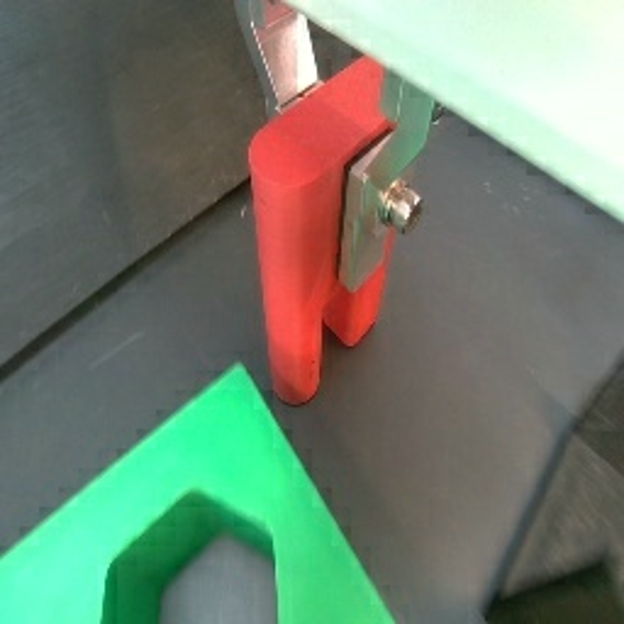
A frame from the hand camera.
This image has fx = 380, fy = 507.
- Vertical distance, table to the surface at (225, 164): 0.7 inches.
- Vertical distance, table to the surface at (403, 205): 3.3 inches.
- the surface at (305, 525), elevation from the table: 2.0 inches.
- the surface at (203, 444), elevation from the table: 2.0 inches.
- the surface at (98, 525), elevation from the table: 2.0 inches.
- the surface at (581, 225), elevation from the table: 0.0 inches.
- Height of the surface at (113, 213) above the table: 1.0 inches.
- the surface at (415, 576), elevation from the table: 0.0 inches.
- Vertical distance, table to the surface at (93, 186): 1.4 inches.
